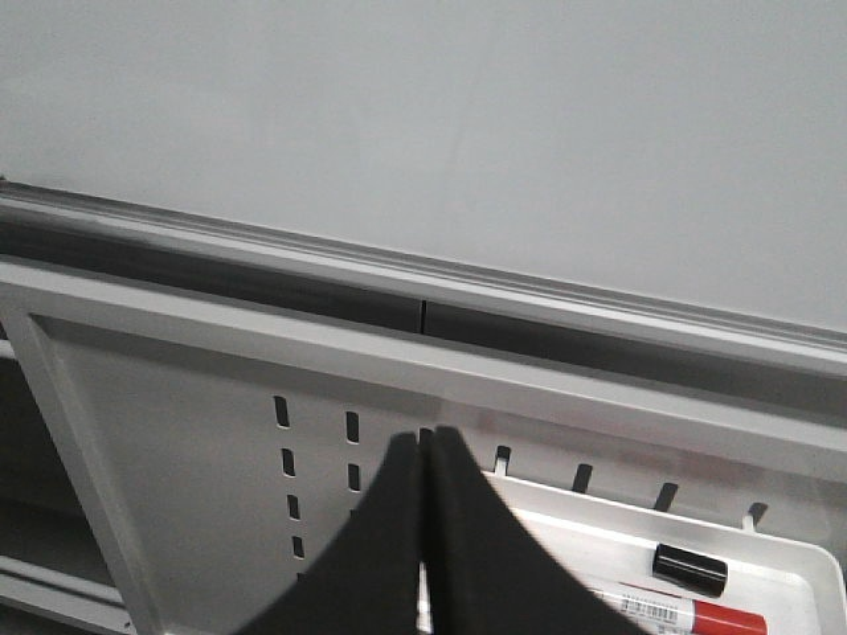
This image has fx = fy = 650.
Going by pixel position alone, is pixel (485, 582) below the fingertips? Yes.
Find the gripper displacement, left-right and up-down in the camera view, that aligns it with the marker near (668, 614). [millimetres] 112 millimetres right and 169 millimetres down should do it.
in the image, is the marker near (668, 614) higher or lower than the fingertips The marker near (668, 614) is lower in the image.
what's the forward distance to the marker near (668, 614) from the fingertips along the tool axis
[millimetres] That'd be 132 millimetres.
